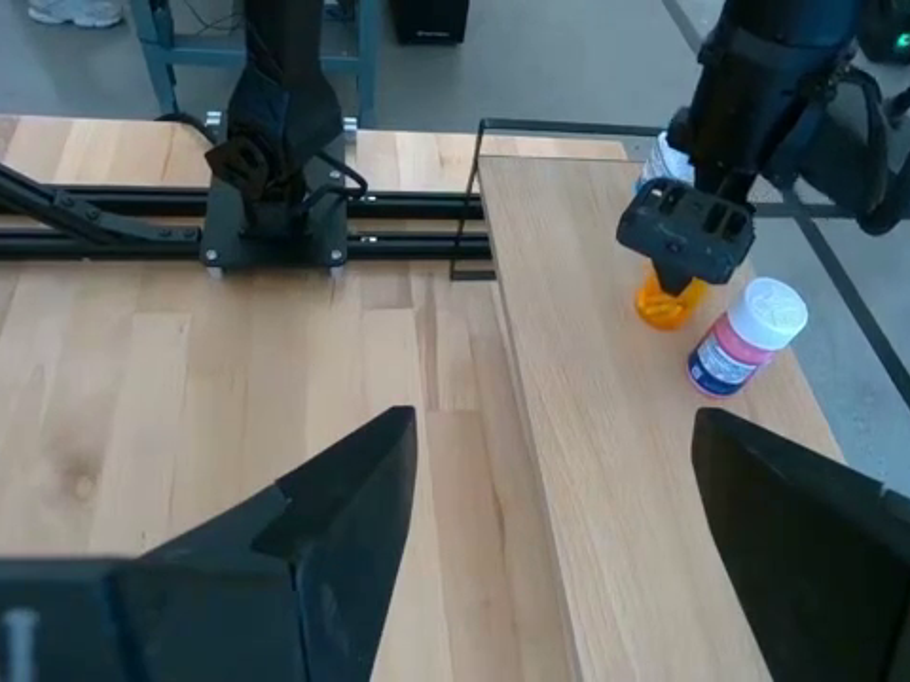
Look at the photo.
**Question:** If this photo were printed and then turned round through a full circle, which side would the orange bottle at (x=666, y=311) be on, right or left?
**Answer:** right

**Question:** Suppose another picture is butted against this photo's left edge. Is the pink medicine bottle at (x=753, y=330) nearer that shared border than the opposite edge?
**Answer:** no

